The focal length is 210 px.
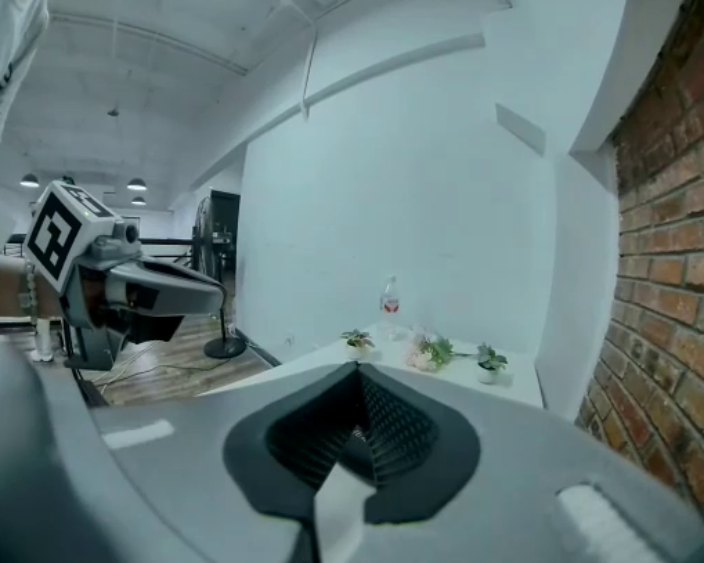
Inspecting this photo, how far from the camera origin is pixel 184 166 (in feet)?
11.67

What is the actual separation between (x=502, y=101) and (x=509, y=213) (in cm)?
41.3

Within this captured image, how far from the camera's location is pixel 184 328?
2.10m

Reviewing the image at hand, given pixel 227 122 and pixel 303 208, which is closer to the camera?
pixel 303 208

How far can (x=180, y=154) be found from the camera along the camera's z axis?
338.9 cm

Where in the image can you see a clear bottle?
[392,303]

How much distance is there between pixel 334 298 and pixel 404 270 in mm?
457

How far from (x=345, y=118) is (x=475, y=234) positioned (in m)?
1.01

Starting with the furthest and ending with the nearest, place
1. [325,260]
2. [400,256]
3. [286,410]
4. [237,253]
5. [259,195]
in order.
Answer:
1. [237,253]
2. [259,195]
3. [325,260]
4. [400,256]
5. [286,410]

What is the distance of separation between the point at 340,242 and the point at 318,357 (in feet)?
2.31

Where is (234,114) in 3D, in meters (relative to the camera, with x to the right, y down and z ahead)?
(-1.527, -2.084, 1.971)

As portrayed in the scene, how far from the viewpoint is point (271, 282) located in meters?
1.59

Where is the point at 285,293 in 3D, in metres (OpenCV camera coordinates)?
(-0.480, 0.093, 1.478)

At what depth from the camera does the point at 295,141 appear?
1325 millimetres

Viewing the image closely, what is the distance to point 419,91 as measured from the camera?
754 millimetres

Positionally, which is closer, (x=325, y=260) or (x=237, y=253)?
(x=325, y=260)

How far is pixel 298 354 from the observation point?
1441 millimetres

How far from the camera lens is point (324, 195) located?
118.1 centimetres
